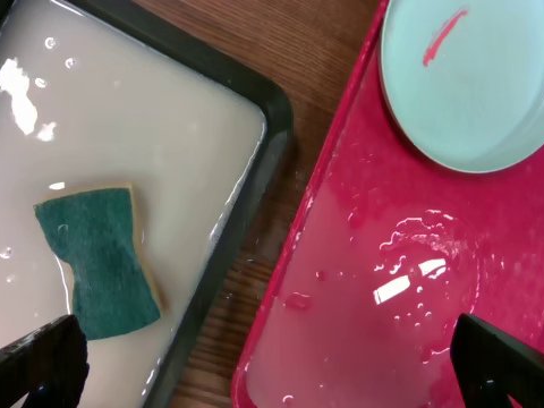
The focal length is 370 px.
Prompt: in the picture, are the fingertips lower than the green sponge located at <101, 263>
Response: yes

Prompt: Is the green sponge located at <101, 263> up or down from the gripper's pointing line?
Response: down

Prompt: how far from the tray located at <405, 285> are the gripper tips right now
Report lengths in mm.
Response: 242 millimeters

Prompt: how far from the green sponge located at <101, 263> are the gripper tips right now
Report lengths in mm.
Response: 174 millimeters

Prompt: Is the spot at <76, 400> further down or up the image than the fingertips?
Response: down

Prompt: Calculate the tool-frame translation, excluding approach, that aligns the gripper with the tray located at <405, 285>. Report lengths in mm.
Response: 114 millimeters right / 123 millimeters down

